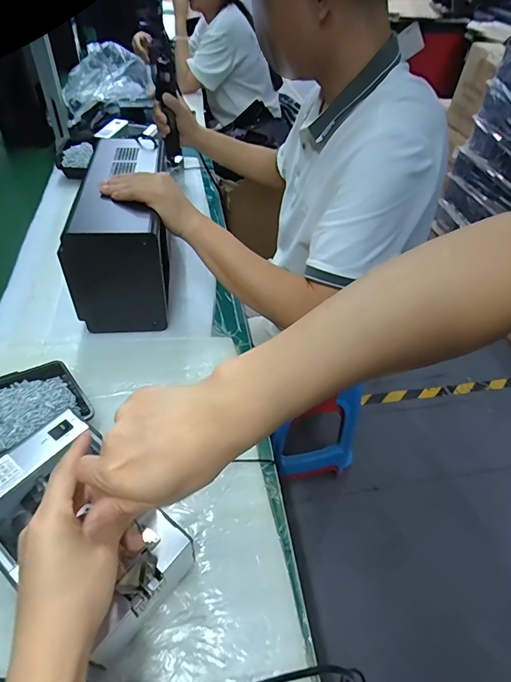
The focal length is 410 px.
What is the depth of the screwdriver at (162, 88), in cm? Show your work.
Edges: (159, 38), (177, 164)
Real size across the line of sight ≈ 28.8 cm
Apparent size = √((177 − 159)² + (164 − 38)²) = 127 px
Depth = focal length × real size ÷ apparent size = 410 × 28.8 ÷ 127 = 93.0 cm
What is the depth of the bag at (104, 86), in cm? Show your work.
Edges: (62, 89), (154, 89)
Real size across the line of sight ≈ 27.8 cm
Apparent size = 154 − 62 = 92 px
Depth = focal length × real size ÷ apparent size = 410 × 27.8 ÷ 92 = 123.9 cm
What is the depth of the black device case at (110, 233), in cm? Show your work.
Edges: (108, 138), (116, 332)
Real size across the line of sight ≈ 35.7 cm
Apparent size = √((116 − 108)² + (332 − 138)²) = 194 px
Depth = focal length × real size ÷ apparent size = 410 × 35.7 ÷ 194 = 75.4 cm
